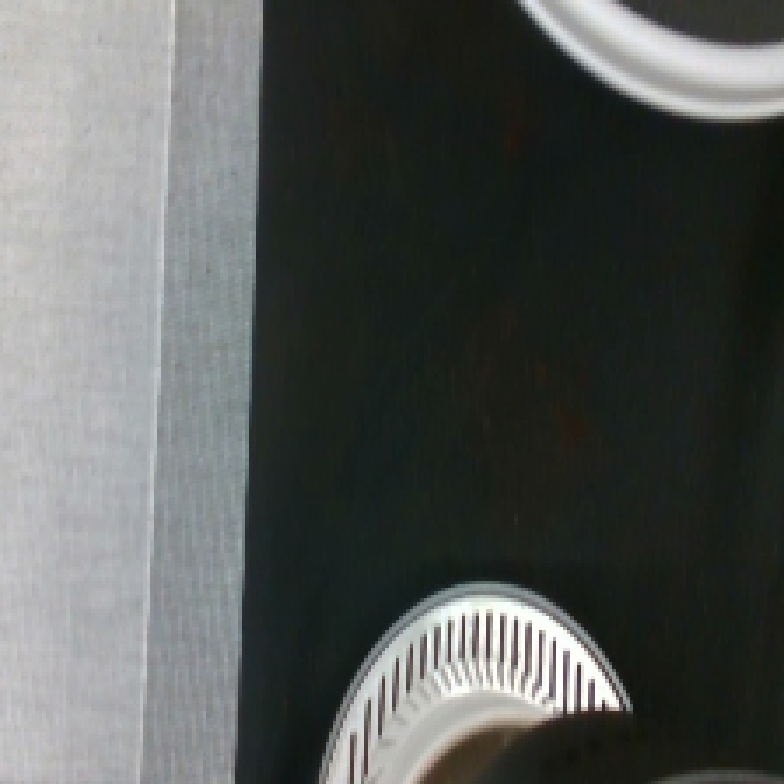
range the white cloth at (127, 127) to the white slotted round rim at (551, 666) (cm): 25.5
